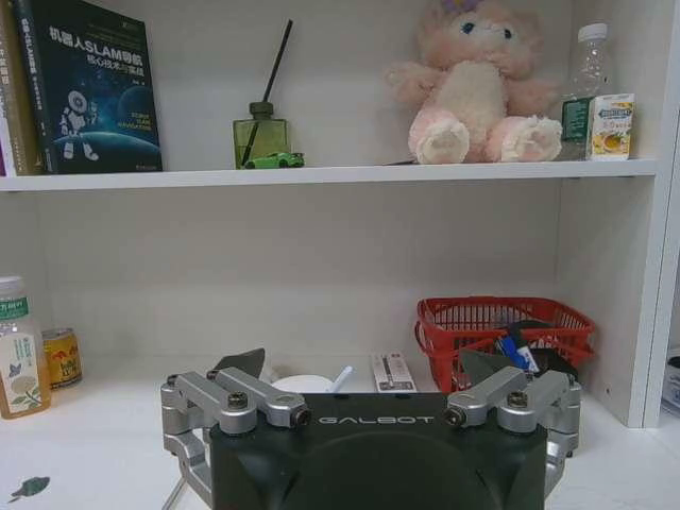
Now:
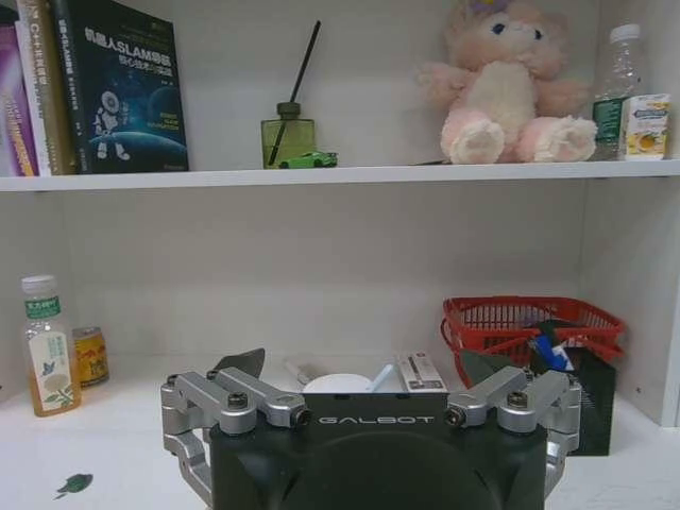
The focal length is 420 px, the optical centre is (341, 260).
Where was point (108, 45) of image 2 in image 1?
[75, 44]
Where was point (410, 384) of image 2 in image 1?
[380, 385]
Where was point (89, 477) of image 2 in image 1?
[46, 480]
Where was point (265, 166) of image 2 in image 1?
[238, 166]
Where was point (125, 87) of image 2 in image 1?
[94, 87]
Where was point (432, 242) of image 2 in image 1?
[408, 242]
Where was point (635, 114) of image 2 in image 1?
[600, 113]
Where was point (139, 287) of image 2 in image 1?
[115, 288]
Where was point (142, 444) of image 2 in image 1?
[105, 446]
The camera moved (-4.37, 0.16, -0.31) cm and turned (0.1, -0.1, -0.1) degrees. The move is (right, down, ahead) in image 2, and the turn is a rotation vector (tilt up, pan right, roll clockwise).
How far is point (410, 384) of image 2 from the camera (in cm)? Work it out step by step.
Same point in image 1: (380, 385)
Lens distortion: small
With the camera's turn undone = (380, 385) rotated by (-0.1, 0.1, 0.1) degrees = (381, 386)
Parallax in x = 381 - 410 = -29 px
Pixels from centre = 381 - 341 = 40 px
Depth = (focal length · move right - pixels from centre · move ahead) / parallax = (420 · (-4.37) - 40 · (-0.31)) / (-29) = (-1835.4 - (-12.4)) / (-29) = -1823 / (-29) = 62.9 cm
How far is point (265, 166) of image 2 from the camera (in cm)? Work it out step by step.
Same point in image 1: (238, 166)
Lens distortion: small
With the camera's turn undone = (238, 166) rotated by (-0.1, 0.1, 0.1) degrees = (239, 167)
Parallax in x = 239 - 265 = -26 px
Pixels from centre = 239 - 341 = -102 px
Depth = (focal length · move right - pixels from centre · move ahead) / parallax = (420 · (-4.37) - (-102) · (-0.31)) / (-26) = (-1835.4 - 31.62) / (-26) = -1867.02 / (-26) = 71.8 cm
